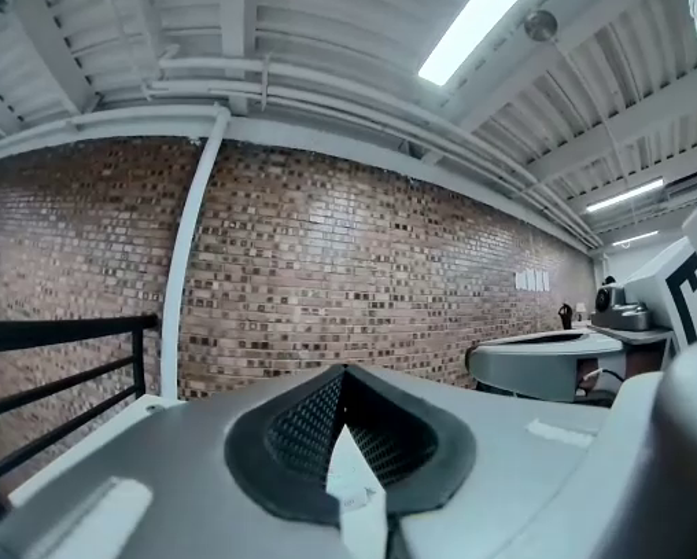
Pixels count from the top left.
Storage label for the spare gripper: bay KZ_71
Input: Quick sanity check: the brick wall @ x=358, y=275 more than 1 metre out from the camera?
Output: Yes.
Input: If I'm looking through this camera, how far away is the surface at x=358, y=158? Use m.
Output: 1.68 metres.
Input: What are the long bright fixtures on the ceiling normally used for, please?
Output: Lighting the room
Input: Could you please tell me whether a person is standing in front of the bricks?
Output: No, nobody is standing there.
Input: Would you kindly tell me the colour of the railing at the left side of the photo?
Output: Black
Input: Depth reading at the surface at x=169, y=202? Use m.
Output: 1.14 metres.
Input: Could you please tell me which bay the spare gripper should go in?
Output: The spare gripper should go in bay KZ_71.
